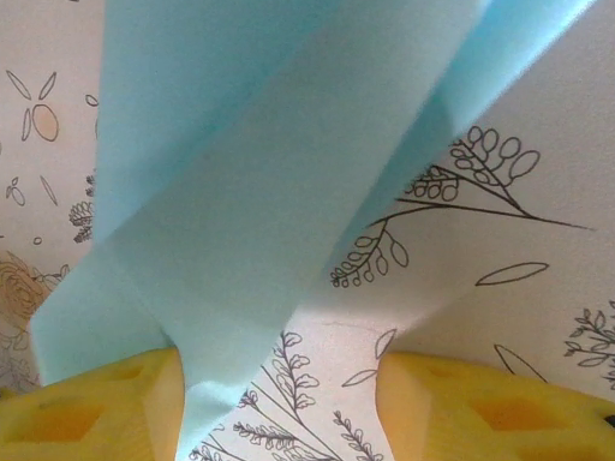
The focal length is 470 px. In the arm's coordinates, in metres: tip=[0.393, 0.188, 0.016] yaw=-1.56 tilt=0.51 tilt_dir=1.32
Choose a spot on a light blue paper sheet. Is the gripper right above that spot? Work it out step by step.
Light blue paper sheet: at (299, 52)
Going straight down, the gripper lands at: (303, 351)
Error right in the image ≈ 0.004 m
Error up in the image ≈ 0.061 m
Image right, in the arm's axes = (cos(yaw), sin(yaw)) = (cos(-1.56), sin(-1.56)) = (0.011, -1.000)
Image up, in the arm's axes = (-sin(yaw), cos(yaw)) = (1.000, 0.011)
Move = error right × image right + error up × image up = 0.004 × (0.011, -1.000) + 0.061 × (1.000, 0.011) = (0.061, -0.003) m
New position = tip + move = (0.393, 0.188) + (0.061, -0.003) = (0.454, 0.185) m
Length of the move = √(0.061² + (-0.003)²) = 0.061 m
Lined up (within 0.02 m)? 0.061 ≥ 0.02, so no
